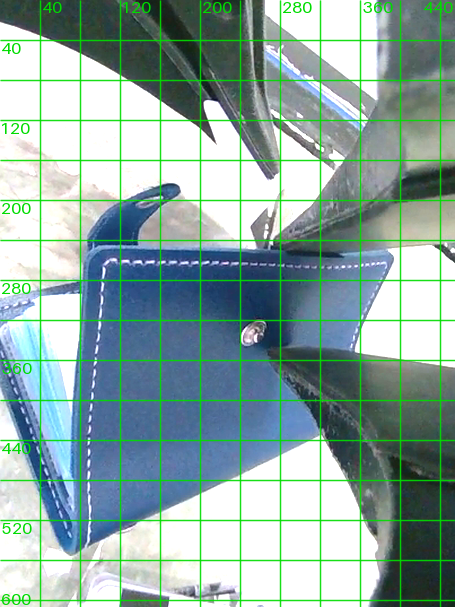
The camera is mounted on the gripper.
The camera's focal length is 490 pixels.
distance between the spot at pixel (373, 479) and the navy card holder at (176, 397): 66 millimeters
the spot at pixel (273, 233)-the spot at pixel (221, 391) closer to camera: the spot at pixel (221, 391)
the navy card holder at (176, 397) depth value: 128 millimeters
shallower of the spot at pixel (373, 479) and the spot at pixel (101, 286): the spot at pixel (373, 479)
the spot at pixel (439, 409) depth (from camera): 80 millimeters
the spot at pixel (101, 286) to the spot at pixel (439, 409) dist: 68 millimeters
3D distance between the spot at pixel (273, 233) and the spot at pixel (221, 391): 57 millimeters
